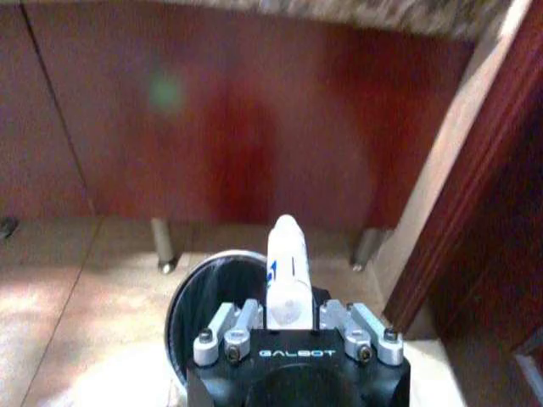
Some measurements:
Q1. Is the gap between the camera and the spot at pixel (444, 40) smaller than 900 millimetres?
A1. Yes

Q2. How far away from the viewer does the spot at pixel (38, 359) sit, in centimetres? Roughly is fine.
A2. The depth is 65 centimetres.

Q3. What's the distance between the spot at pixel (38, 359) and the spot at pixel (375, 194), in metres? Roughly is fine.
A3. Around 0.86 metres, point to point.

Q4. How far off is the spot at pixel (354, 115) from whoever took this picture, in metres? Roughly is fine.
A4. About 0.56 metres.

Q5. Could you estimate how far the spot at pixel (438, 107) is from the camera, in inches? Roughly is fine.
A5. Roughly 22 inches.

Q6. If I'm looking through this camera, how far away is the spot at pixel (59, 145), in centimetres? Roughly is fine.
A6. Looks like 55 centimetres.

